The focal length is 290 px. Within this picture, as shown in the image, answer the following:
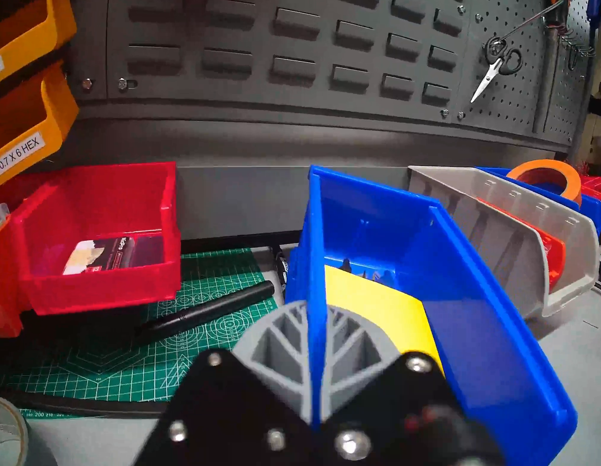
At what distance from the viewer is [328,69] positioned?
0.326 metres

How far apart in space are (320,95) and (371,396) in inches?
13.38

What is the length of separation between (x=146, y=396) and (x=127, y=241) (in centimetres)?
13.3

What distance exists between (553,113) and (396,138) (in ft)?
1.347

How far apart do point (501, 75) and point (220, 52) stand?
1.464 ft

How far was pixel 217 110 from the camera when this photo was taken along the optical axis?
30.7 centimetres

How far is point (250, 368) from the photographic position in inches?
3.03

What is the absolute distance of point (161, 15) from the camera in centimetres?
24.7

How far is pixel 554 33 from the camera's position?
39.2cm

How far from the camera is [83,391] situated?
0.716 feet

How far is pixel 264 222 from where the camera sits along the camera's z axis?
34.9cm

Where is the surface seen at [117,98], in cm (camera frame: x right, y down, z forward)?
(-18.5, -13.3, 26.8)

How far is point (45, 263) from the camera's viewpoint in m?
0.188

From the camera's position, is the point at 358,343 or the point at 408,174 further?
the point at 408,174

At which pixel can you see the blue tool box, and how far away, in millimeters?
[475,320], 147 millimeters

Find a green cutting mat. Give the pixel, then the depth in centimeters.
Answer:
[206,320], 31.0 centimeters

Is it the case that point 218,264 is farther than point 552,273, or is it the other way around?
point 218,264

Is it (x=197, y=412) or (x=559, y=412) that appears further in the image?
(x=559, y=412)

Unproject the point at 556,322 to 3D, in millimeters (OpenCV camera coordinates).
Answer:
(347, 124, 334)
